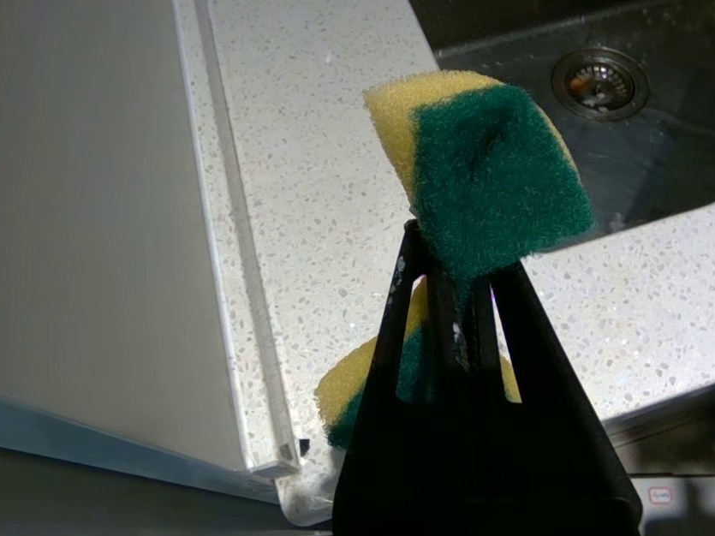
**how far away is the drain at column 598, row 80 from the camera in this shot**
The drain at column 598, row 80 is at a depth of 27.4in.

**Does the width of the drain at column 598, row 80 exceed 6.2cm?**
yes

